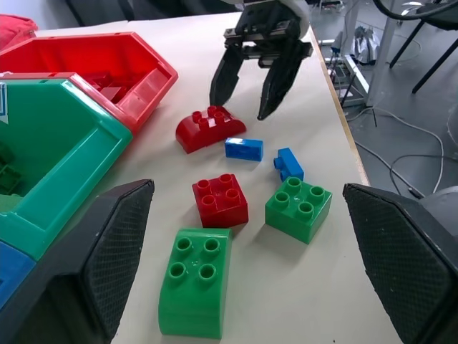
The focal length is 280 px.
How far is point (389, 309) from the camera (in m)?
0.074
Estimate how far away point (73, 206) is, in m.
0.183
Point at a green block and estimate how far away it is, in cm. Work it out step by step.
Location: (298, 208)
Edge pixels: (273, 195), (323, 220)
Span in pixels = √((323 - 273)² + (220 - 195)²) = 56 px
Actual span ≈ 3.6 cm
Depth = focal length × actual span / span in pixels = 280 × 3.6 / 56 = 18.0 cm
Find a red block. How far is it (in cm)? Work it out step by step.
Location: (220, 198)
Edge pixels: (197, 208), (243, 196)
Span in pixels = √((243 - 197)² + (208 - 196)²) = 48 px
Actual span ≈ 3.1 cm
Depth = focal length × actual span / span in pixels = 280 × 3.1 / 48 = 18.1 cm
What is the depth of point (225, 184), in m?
0.196
